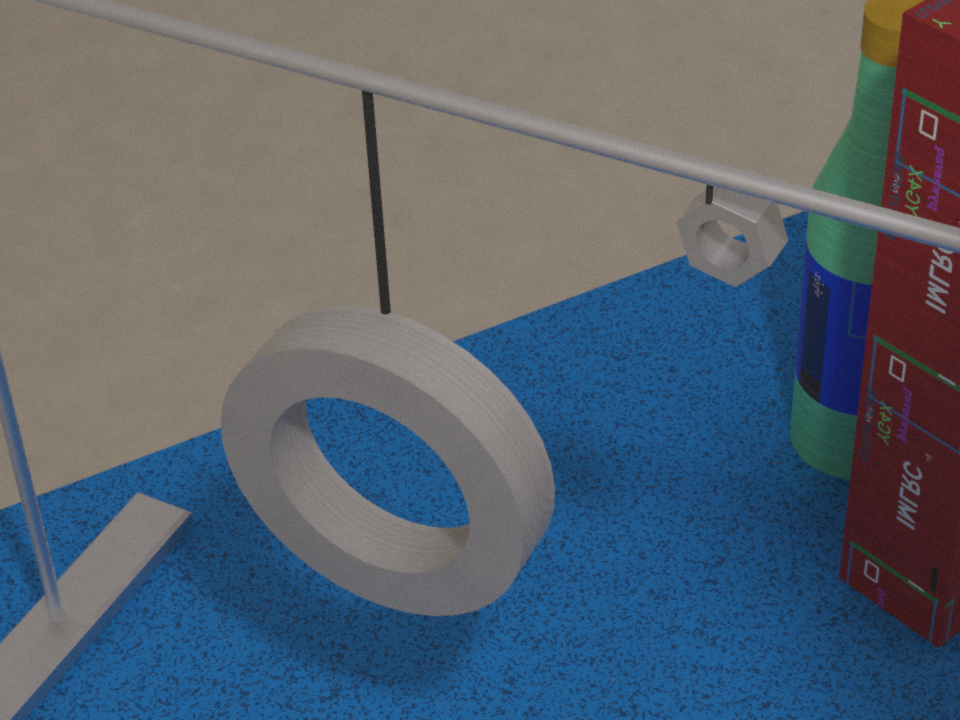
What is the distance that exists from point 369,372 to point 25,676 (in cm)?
29.2

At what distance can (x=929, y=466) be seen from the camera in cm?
82.7

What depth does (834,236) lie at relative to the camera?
2.878ft

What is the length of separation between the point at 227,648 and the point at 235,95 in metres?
1.954

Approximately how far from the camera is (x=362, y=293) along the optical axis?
2449mm

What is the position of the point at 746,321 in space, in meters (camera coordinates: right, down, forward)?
(0.134, -0.019, 1.046)

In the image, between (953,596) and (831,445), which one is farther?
(831,445)

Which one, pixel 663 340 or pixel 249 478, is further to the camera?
pixel 663 340

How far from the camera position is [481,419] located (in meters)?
0.658

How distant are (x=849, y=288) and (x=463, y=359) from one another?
278mm

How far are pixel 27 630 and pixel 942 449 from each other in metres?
0.390

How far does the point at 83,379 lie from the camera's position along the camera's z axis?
235.1cm

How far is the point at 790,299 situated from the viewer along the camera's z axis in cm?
105.8

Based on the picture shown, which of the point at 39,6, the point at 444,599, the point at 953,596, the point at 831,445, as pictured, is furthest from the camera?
the point at 39,6

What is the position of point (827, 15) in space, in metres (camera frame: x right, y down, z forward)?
(0.479, -0.475, 2.874)

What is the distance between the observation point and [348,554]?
28.45 inches

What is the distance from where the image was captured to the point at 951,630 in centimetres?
87.9

